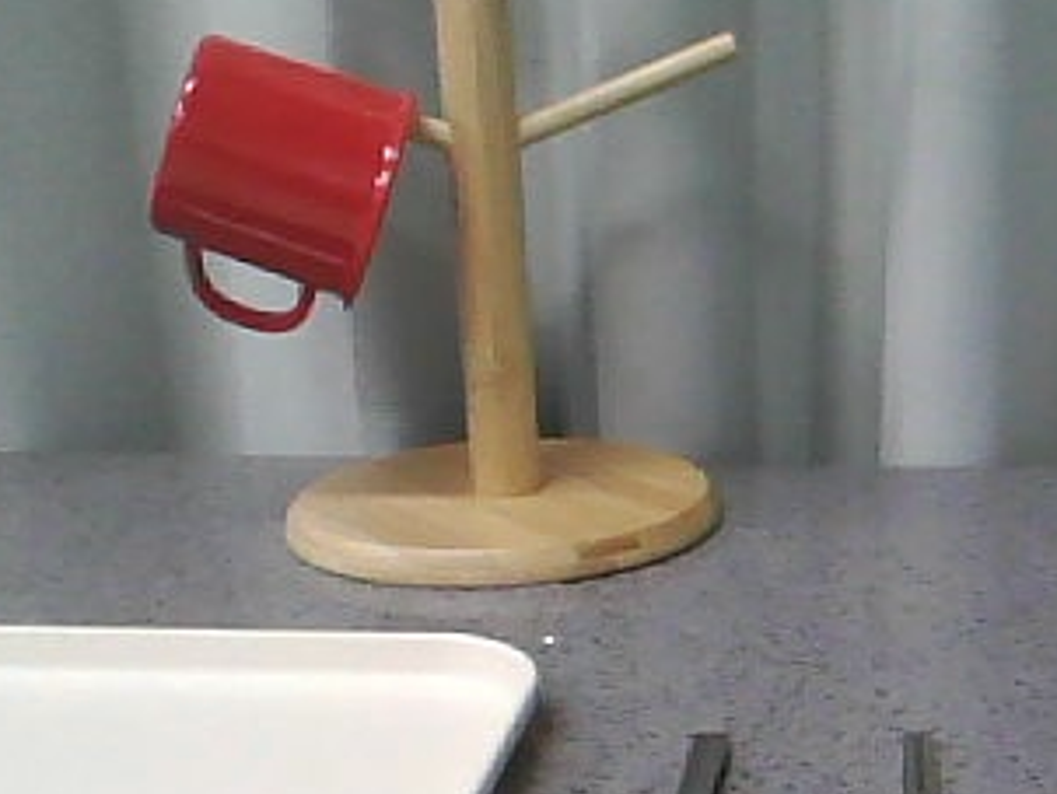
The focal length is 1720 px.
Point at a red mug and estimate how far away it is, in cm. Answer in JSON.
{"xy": [281, 155], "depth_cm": 52.4}
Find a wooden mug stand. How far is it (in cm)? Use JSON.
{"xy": [516, 505], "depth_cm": 59.2}
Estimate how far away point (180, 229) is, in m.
0.54
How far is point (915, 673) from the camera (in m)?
0.48
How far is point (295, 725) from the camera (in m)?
0.44
